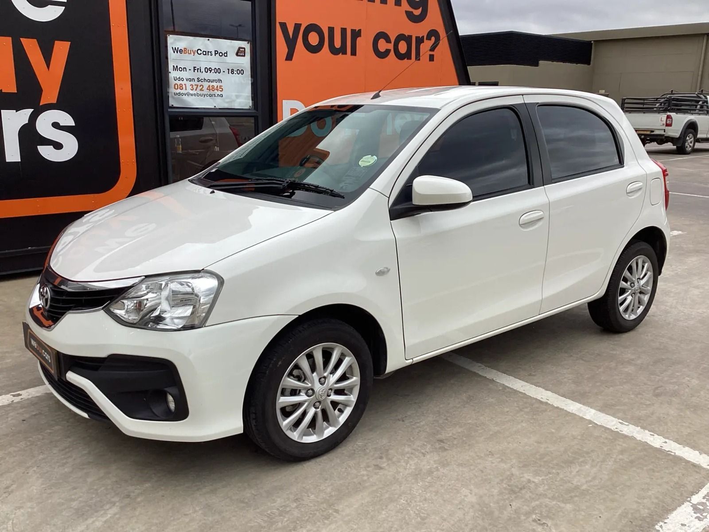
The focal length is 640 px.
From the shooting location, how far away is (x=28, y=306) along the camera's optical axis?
318 centimetres

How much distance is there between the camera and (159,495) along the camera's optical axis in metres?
2.82

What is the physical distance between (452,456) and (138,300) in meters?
1.68

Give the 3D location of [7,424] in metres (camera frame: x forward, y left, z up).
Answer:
(3.39, 1.85, -0.85)

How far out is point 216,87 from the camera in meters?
6.98

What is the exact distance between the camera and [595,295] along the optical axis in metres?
4.43

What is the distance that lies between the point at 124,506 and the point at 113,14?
4.88 metres

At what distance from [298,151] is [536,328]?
8.17 ft

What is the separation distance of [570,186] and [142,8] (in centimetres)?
451

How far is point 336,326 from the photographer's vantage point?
2.98 m

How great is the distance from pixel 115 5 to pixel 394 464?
511 cm

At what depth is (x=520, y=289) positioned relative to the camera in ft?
12.6

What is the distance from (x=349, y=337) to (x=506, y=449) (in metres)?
1.00

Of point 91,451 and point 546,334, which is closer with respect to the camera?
point 91,451

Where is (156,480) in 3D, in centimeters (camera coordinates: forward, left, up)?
(293, 92, -99)

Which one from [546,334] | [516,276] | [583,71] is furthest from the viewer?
[583,71]

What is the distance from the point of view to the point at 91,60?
5953mm

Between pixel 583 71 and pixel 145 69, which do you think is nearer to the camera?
pixel 145 69

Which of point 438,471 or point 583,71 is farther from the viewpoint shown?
point 583,71

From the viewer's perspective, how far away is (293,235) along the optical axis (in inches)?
112

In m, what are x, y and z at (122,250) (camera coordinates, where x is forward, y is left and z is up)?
(2.89, 1.06, 0.07)

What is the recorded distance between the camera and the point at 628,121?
475 centimetres

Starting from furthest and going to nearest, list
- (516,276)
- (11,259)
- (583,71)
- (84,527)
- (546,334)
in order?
(583,71) → (11,259) → (546,334) → (516,276) → (84,527)
